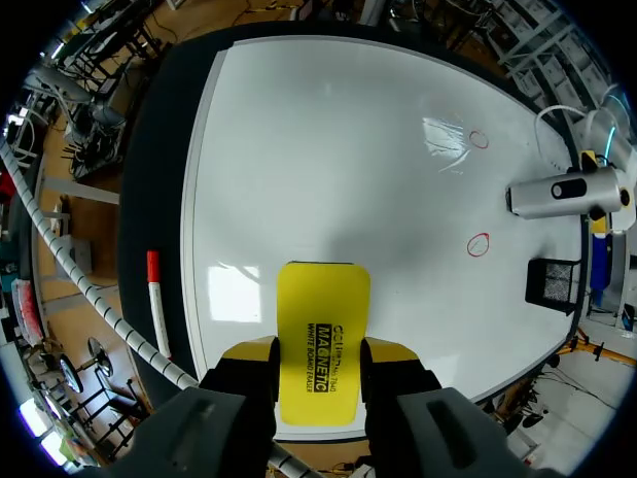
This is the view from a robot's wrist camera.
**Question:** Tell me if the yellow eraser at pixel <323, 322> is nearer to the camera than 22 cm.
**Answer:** yes

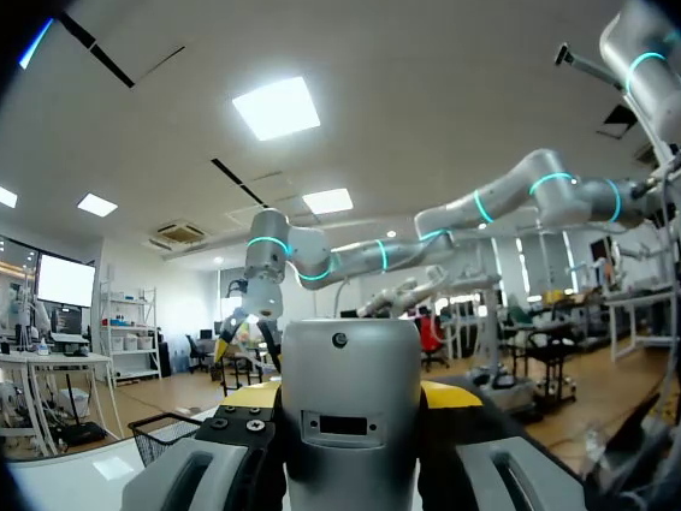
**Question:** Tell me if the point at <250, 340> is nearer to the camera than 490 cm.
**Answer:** yes

